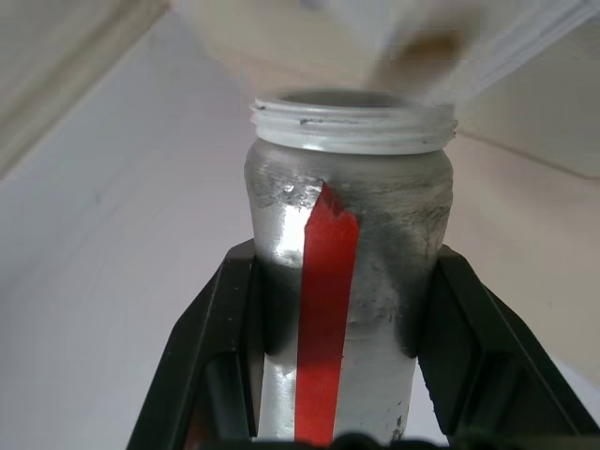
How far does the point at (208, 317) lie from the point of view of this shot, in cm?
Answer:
It's roughly 6.5 cm from the lens.
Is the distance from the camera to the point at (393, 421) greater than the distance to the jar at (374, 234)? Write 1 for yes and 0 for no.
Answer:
1
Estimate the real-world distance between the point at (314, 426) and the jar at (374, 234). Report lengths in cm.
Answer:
Just about 4.9 cm.
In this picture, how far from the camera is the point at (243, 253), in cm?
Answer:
8.3 cm.
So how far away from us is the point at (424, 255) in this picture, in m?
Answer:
Estimated at 0.071 m.
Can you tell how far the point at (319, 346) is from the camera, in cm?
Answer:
It's about 7.5 cm away.
